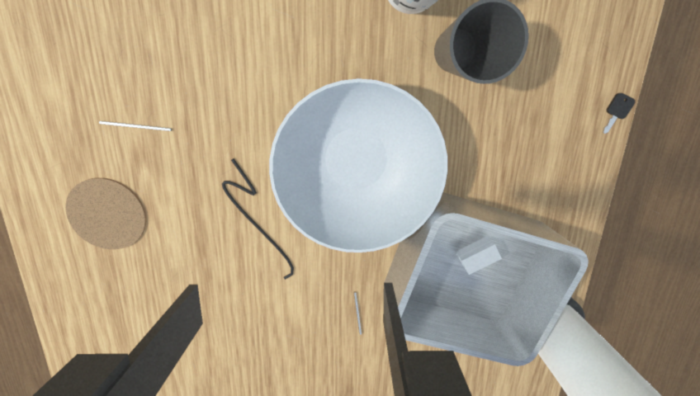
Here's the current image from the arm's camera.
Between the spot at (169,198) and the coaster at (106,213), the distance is 7.7 cm.
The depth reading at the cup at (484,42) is 36.6 cm.
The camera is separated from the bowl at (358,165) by 42.2 cm.
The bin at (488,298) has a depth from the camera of 48.7 cm.
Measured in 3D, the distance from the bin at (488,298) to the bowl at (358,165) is 25.6 cm.
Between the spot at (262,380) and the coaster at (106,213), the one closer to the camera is the coaster at (106,213).
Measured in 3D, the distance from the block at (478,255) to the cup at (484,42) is 23.9 cm.
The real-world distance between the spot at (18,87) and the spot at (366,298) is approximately 46.4 cm.
